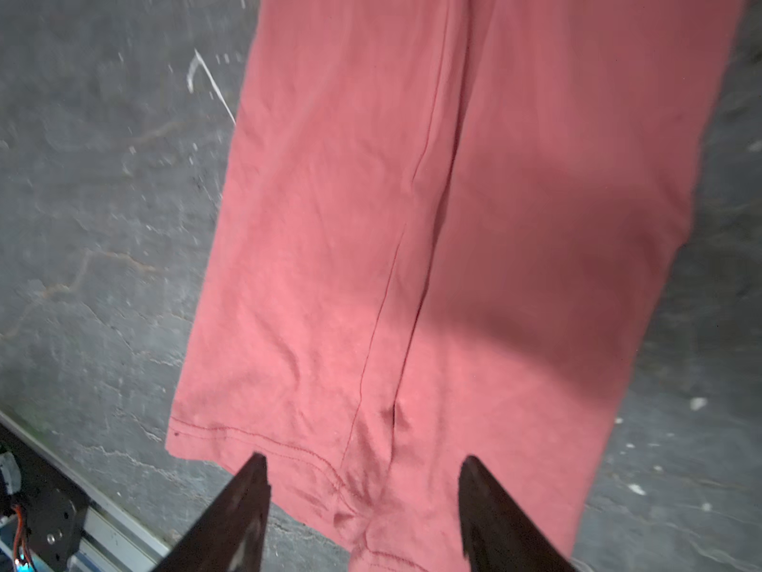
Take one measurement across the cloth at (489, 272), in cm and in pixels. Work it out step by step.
Real size ~ 25.6 cm
Endpoints: (220, 213), (652, 308)
Apparent size = sqrt((652 - 220)**2 + (308 - 213)**2) = 442 px
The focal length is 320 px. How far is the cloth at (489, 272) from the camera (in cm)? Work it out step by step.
Distance from the camera = focal length * real size / apparent size = 320 * 25.6 / 442 = 18.5 cm
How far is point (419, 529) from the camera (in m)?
0.188
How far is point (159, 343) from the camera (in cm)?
25.0
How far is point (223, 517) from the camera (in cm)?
6.9
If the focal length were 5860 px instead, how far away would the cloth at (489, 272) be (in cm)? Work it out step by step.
Distance from the camera = focal length * real size / apparent size = 5860 * 25.6 / 442 = 339.4 cm
